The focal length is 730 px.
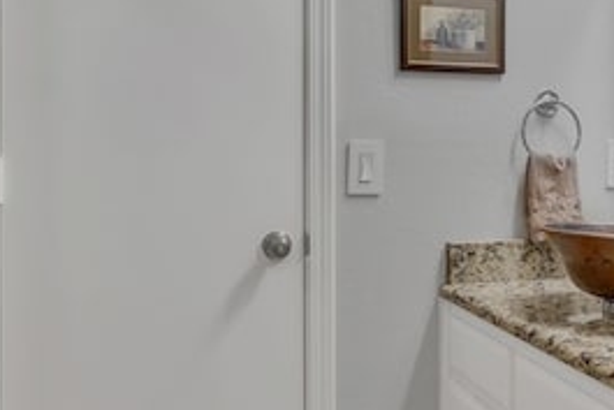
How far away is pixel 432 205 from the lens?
5.95ft

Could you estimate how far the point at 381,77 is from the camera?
176 cm

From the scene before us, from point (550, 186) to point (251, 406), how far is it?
0.91 m

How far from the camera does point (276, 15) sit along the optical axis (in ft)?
5.55

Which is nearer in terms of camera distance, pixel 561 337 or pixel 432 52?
pixel 561 337

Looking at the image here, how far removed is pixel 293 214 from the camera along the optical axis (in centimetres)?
173

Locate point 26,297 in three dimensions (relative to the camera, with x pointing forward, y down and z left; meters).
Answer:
(1.64, 0.19, 0.58)

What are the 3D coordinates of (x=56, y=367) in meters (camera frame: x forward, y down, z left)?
(1.66, 0.34, 0.52)

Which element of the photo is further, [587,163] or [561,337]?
[587,163]

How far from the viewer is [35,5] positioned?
1594 millimetres

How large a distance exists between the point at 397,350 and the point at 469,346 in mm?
215

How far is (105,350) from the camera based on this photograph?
168cm

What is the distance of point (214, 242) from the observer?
1699 mm

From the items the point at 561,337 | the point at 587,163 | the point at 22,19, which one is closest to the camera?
the point at 561,337

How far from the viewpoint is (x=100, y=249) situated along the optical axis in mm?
1657

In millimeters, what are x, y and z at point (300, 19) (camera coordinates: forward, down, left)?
(1701, -440, 12)

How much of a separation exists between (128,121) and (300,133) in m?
0.38

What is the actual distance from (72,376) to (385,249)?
0.75 metres

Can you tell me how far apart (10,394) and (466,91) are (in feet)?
4.07

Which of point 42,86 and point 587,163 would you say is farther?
point 587,163

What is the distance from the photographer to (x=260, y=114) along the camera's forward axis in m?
1.70

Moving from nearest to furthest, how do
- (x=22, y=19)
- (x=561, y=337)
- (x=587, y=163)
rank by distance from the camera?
(x=561, y=337)
(x=22, y=19)
(x=587, y=163)

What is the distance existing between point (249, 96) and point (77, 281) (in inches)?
21.5
